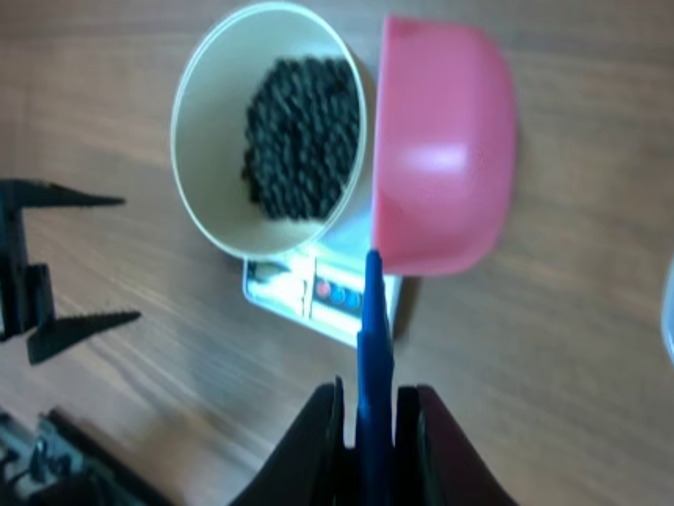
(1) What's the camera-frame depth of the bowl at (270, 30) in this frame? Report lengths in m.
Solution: about 0.358 m
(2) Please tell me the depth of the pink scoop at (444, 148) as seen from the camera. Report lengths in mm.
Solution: about 150 mm
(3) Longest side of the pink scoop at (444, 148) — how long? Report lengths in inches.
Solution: about 3.0 in
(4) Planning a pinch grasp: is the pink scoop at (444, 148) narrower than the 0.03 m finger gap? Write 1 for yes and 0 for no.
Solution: 0
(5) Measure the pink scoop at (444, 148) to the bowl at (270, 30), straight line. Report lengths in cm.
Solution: about 25.6 cm
